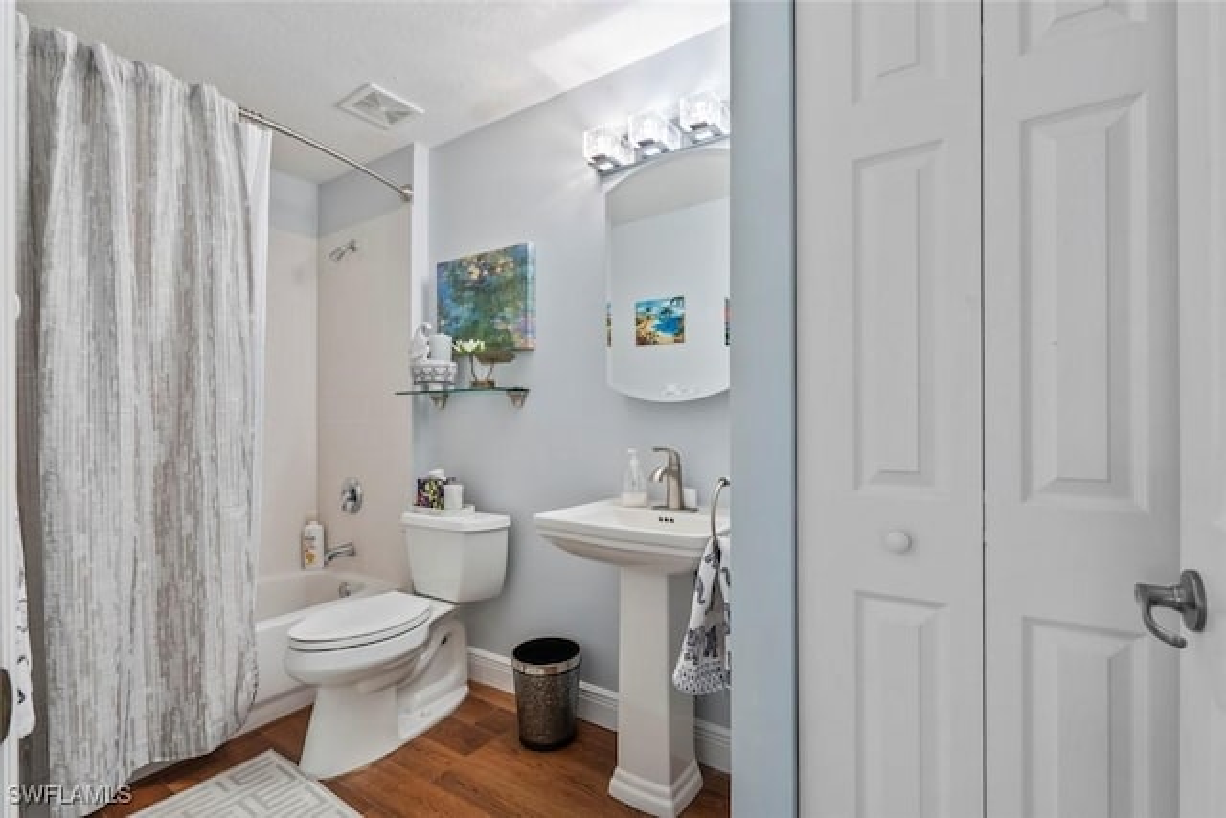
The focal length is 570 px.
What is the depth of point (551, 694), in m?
1.916
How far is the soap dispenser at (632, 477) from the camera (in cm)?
193.4
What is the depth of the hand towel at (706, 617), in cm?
138.5
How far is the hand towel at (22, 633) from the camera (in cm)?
64.3
